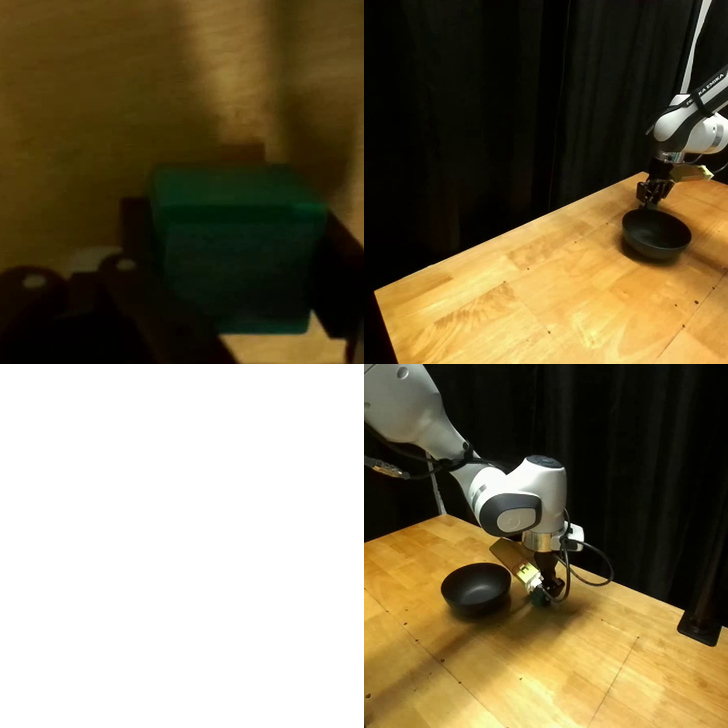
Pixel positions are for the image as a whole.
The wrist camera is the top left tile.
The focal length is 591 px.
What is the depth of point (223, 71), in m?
0.17
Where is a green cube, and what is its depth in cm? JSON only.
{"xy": [239, 195], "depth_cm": 15.0}
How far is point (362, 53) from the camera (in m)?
0.17
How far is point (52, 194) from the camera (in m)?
0.18
